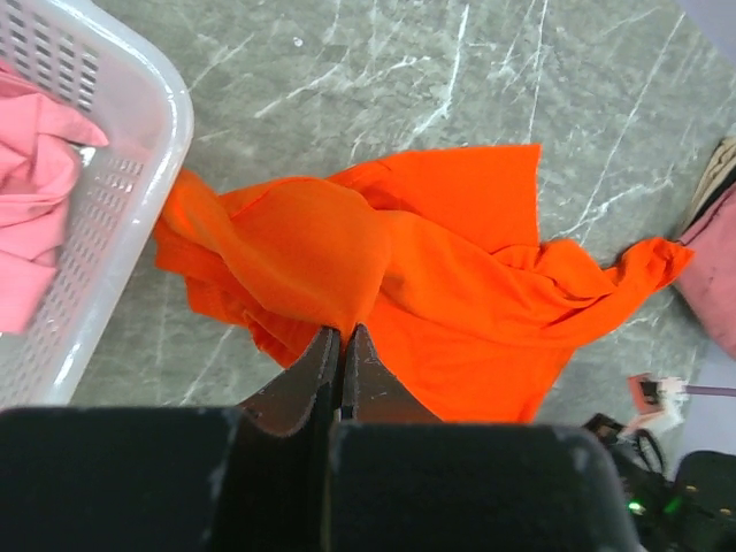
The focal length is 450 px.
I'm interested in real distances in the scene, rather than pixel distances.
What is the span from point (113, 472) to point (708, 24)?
0.79 meters

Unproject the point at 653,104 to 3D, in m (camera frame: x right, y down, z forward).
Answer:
(0.361, -0.220, 0.559)

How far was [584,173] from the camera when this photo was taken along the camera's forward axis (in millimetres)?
517

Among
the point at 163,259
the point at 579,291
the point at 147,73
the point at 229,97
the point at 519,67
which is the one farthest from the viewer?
the point at 579,291

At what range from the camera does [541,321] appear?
488mm

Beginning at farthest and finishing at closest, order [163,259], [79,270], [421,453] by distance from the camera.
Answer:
[163,259]
[79,270]
[421,453]

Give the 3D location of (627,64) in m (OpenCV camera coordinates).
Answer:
(0.307, -0.252, 0.524)

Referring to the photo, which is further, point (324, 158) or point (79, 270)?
point (324, 158)

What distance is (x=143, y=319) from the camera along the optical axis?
12.49 inches

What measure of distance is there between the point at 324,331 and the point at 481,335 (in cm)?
34.5

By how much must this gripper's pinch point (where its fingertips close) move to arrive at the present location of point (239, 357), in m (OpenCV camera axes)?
(-0.094, 0.044, 0.206)

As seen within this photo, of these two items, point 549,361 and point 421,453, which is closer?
point 421,453

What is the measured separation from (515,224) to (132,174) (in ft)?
1.21

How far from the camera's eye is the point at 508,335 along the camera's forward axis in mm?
473

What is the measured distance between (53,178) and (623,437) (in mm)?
497

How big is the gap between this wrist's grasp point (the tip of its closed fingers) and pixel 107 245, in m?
0.14

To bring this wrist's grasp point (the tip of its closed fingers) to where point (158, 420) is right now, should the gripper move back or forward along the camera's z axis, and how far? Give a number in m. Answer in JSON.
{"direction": "back", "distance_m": 0.116}

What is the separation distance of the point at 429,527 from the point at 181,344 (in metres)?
0.34

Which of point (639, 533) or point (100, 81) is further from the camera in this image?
point (639, 533)

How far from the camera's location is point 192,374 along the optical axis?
1.116 ft

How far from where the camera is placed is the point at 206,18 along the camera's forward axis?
0.31 m

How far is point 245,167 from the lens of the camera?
1.099 ft

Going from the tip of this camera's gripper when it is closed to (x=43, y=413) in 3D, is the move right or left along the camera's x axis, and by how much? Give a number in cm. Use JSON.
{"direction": "left", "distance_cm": 1.9}

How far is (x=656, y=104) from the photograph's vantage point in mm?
562

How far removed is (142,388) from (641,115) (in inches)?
24.41

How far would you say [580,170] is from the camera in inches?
20.21

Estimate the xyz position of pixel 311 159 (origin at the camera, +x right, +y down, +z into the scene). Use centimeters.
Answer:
(-4.4, -9.5, 35.8)
